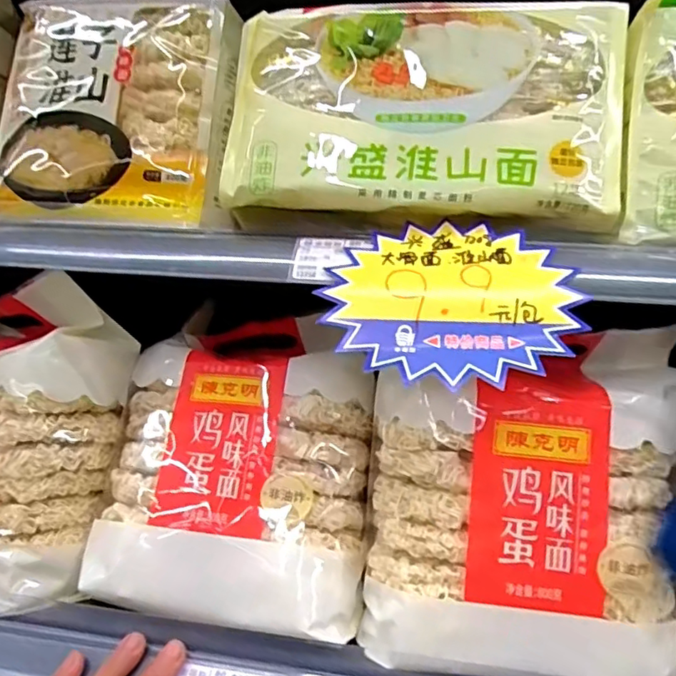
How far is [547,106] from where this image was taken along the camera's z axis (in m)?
0.357

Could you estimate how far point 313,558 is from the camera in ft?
1.200

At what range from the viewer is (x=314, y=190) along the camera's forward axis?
0.347m

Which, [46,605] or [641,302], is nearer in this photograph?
[641,302]

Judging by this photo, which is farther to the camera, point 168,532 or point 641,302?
point 168,532

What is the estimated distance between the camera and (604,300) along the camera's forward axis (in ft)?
1.045

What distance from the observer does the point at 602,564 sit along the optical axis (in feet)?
1.096

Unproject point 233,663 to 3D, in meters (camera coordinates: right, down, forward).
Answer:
(-0.064, 0.198, 0.339)

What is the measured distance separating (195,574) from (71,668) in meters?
0.086

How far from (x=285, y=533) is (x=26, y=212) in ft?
0.966

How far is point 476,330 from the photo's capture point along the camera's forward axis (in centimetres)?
31.5

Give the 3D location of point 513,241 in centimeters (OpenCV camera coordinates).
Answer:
(10.5, -5.7, 34.5)

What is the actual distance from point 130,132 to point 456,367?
298 mm

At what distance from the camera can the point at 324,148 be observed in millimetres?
351

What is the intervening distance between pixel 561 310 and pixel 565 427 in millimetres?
77

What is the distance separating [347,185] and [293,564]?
0.242 meters

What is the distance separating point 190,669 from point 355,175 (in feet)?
1.022

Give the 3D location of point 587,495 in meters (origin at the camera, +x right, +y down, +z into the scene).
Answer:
(0.147, 0.093, 0.341)

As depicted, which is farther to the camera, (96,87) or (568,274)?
(96,87)

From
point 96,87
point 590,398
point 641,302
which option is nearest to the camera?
point 641,302

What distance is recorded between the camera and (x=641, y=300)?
319 mm

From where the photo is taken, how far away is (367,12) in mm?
367

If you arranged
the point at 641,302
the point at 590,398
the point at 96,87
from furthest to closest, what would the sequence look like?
1. the point at 96,87
2. the point at 590,398
3. the point at 641,302
